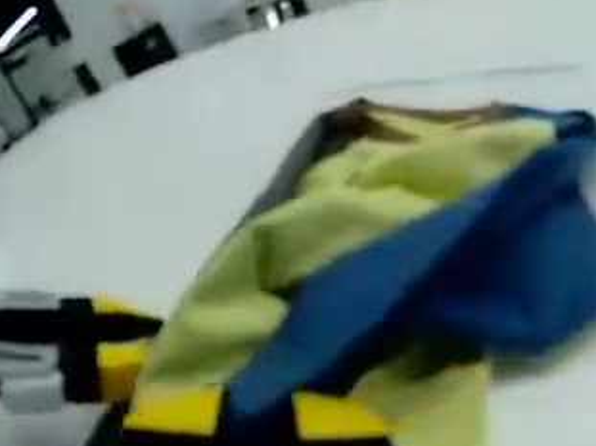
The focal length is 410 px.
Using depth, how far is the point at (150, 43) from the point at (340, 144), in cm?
About 231.8 centimeters.
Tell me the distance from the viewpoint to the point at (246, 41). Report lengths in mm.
Around 1002 millimeters.
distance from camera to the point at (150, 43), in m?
It's about 2.182 meters away.
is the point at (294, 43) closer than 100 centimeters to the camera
Yep
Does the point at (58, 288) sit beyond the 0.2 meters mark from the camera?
Yep
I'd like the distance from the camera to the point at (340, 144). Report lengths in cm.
33.5 centimeters from the camera.
